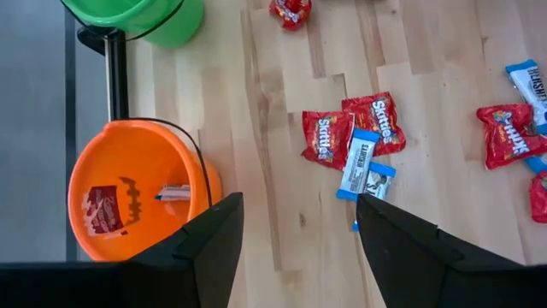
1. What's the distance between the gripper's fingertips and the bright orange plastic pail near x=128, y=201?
approximately 35.4 cm
